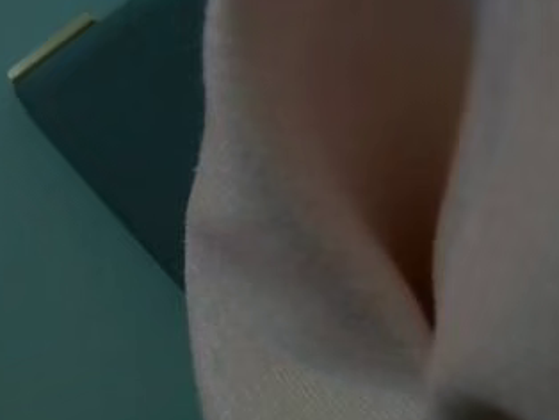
camera-to-point (353, 299) distance ... 7.2 centimetres.
distance from point (495, 303) to point (20, 287) ... 83.1 centimetres.
lens-to-point (22, 109) distance ... 84.6 centimetres.
point (502, 381)–point (552, 139) distance ... 2.2 centimetres.
point (552, 139) depth estimate ... 6.2 centimetres.
depth at point (20, 287) ... 83.5 centimetres.
